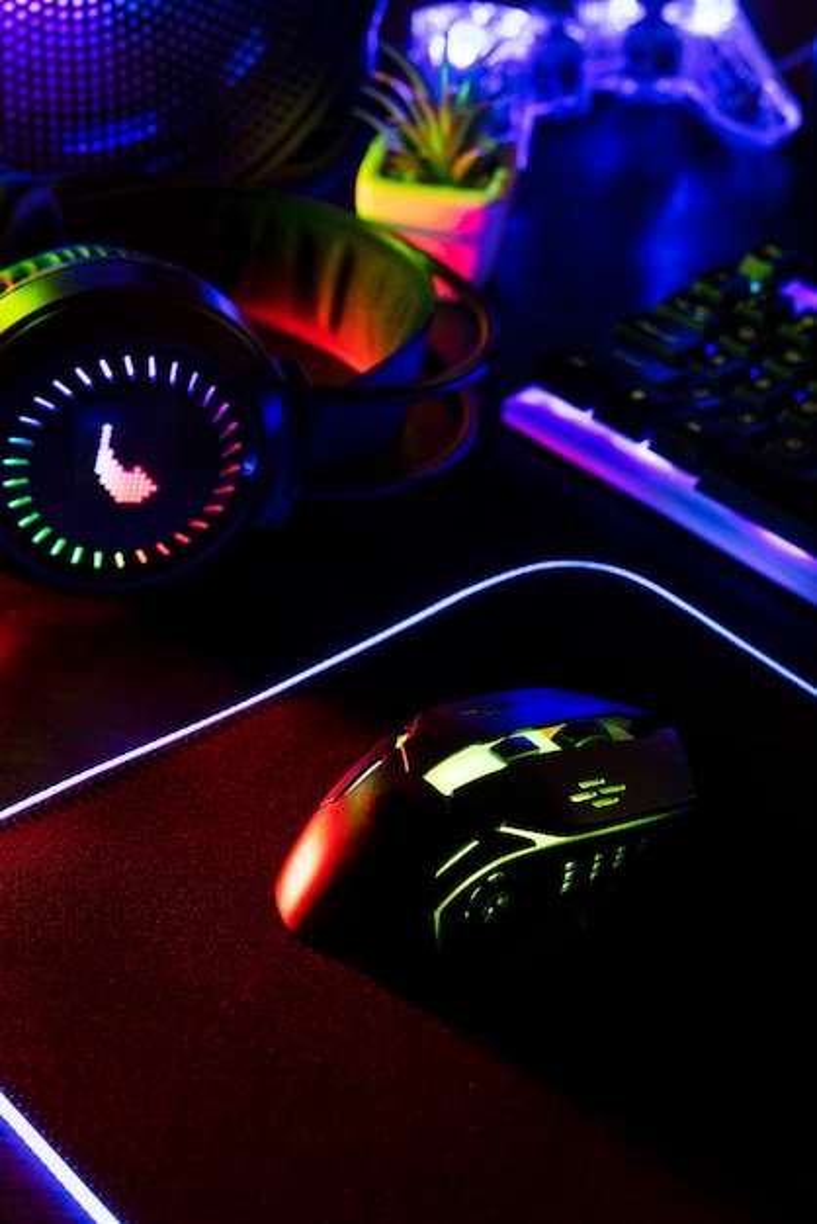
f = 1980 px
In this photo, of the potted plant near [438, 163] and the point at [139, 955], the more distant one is the potted plant near [438, 163].
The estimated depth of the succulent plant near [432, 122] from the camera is 83 cm.
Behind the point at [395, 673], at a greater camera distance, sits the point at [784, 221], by 25 cm.
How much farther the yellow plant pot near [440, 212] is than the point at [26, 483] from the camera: 17 cm.
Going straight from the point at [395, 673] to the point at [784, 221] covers 37 cm.
